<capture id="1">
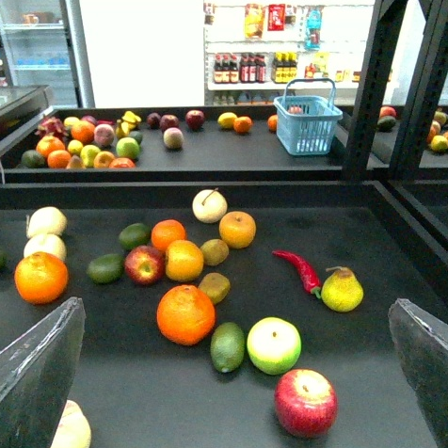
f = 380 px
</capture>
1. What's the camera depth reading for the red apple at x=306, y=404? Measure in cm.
47.1 centimeters
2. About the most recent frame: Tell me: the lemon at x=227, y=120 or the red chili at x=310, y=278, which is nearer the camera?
the red chili
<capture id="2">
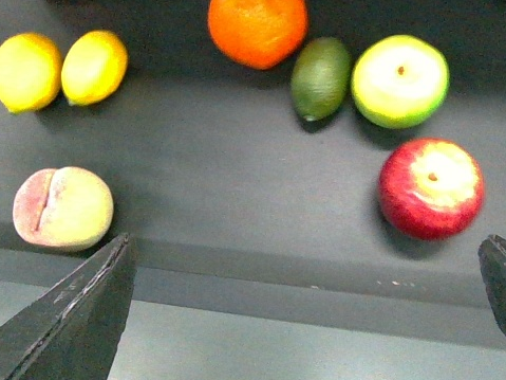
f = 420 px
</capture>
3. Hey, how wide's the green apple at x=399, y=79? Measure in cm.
8.8 centimeters
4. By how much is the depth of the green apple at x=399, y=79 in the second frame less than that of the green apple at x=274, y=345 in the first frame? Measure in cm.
19.2 centimeters
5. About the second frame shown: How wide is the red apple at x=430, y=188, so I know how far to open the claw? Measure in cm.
8.1 centimeters
